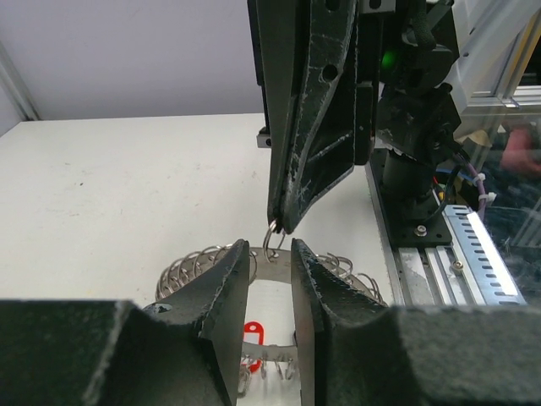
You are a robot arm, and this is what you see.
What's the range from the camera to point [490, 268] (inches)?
13.9 in
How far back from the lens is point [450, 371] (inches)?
1.2 in
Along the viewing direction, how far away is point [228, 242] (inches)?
15.9 in
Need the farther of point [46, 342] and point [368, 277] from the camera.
Point [368, 277]
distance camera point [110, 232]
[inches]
17.0 in
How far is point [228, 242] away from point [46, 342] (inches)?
14.8 in
